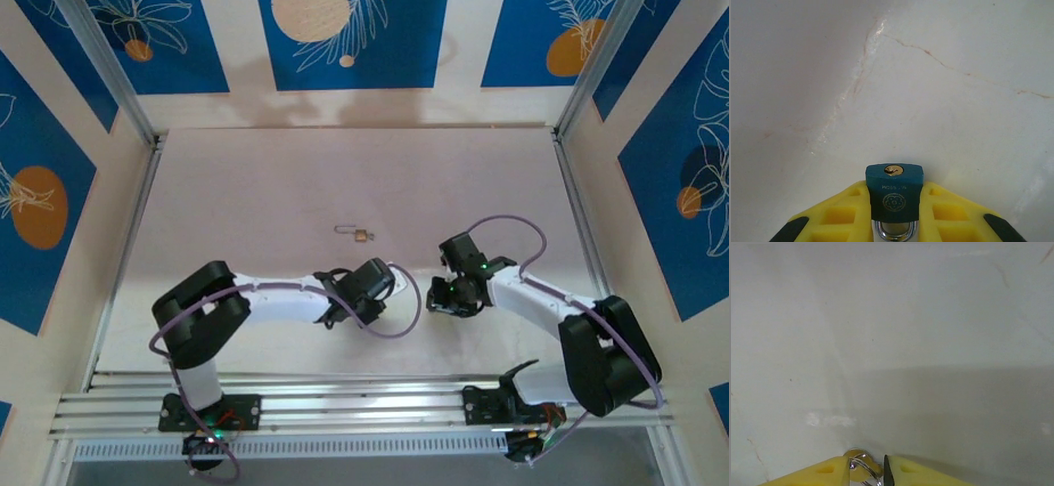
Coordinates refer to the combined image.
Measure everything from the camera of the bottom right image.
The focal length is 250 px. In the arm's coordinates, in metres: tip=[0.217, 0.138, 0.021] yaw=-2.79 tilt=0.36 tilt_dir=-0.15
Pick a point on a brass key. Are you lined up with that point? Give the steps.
Brass key: at (860, 461)
Where the gripper would land: (874, 455)
Error right in the picture ≈ -0.005 m
Error up in the picture ≈ -0.003 m
Picture right, in the arm's axes = (cos(yaw), sin(yaw)) = (cos(-2.79), sin(-2.79)) = (-0.939, -0.344)
Picture up, in the arm's axes = (-sin(yaw), cos(yaw)) = (0.344, -0.939)
Move = error right × picture right + error up × picture up = -0.005 × (-0.939, -0.344) + (-0.003) × (0.344, -0.939) = (0.004, 0.005) m
Target = tip + move = (0.217, 0.138) + (0.004, 0.005) = (0.221, 0.143) m
Length of the move = √(0.004² + 0.005²) = 0.006 m
Lined up (within 0.02 m)? 0.006 < 0.02, so yes
